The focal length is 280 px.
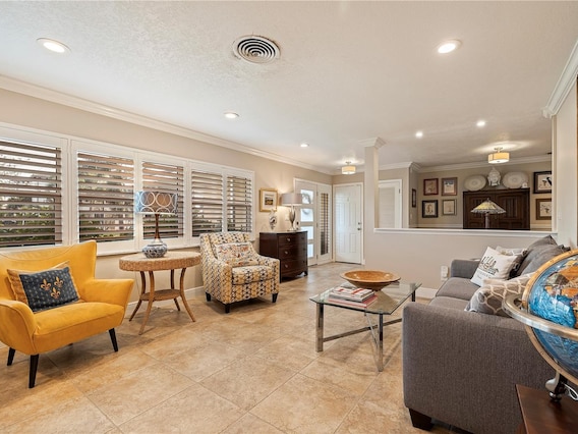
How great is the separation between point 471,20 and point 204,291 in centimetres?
415

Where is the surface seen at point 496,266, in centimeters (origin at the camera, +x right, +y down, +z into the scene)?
(181, 43, 235)

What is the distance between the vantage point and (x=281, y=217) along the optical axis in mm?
5563

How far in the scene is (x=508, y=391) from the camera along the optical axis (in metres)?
1.18

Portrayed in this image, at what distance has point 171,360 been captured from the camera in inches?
89.0

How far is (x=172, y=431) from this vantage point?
1.50 meters

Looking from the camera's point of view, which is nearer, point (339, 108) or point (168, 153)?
point (339, 108)

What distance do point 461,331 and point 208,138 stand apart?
12.9 ft

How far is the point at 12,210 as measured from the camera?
2618mm

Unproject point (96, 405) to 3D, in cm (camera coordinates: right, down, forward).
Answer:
(-115, 113, 173)

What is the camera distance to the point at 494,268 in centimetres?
236

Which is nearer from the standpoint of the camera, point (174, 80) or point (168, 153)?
point (174, 80)

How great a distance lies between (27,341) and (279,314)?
6.99 ft

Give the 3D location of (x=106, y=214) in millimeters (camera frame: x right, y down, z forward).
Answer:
(-2044, -29, 3226)

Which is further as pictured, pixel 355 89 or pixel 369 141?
pixel 369 141

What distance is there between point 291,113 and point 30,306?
2.93m

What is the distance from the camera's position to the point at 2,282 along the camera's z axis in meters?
2.21

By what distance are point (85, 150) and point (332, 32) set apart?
2811 mm

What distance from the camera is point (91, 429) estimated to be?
1539 mm

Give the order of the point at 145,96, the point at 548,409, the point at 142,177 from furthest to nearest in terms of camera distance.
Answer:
1. the point at 142,177
2. the point at 145,96
3. the point at 548,409

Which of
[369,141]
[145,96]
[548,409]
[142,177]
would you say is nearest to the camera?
[548,409]

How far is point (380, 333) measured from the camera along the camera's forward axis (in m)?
2.00

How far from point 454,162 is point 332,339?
17.4ft
